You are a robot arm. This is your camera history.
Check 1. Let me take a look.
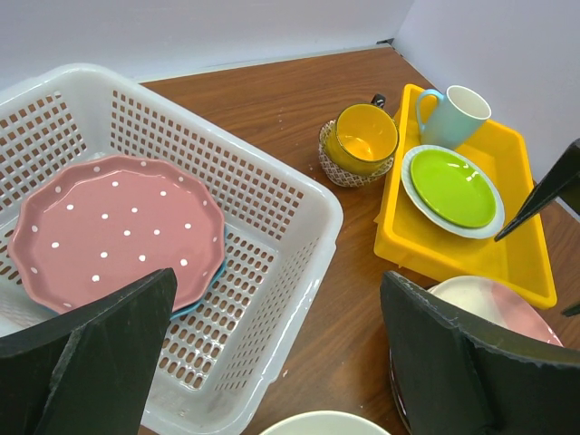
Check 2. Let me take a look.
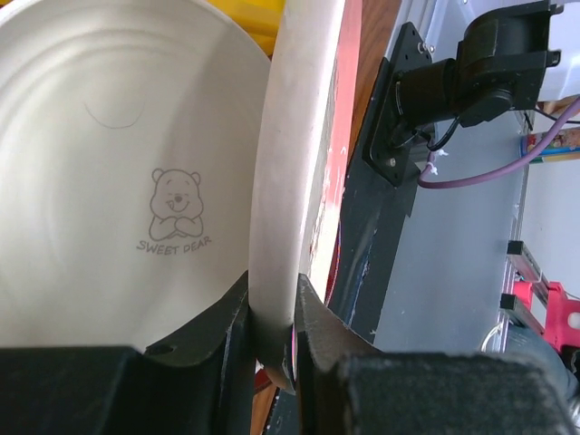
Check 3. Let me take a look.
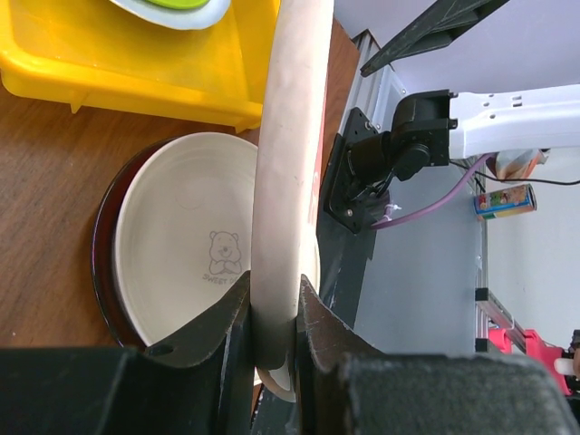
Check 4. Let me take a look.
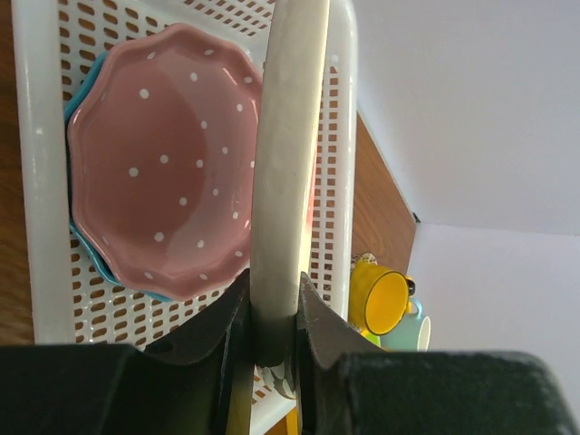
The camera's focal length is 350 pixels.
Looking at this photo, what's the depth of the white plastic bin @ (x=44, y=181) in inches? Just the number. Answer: 5.1
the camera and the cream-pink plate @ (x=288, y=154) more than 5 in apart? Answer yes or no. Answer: no
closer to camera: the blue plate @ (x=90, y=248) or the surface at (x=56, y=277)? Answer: surface at (x=56, y=277)
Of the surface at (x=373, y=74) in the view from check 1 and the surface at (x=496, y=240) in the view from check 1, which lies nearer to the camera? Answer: surface at (x=496, y=240) in the view from check 1
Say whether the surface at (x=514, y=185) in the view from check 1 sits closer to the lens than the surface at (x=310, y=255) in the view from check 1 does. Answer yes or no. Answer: no
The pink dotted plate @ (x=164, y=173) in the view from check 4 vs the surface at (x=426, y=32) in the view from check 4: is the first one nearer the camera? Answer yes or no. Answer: yes
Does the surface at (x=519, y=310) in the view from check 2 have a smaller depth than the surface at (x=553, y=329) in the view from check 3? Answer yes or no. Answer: yes
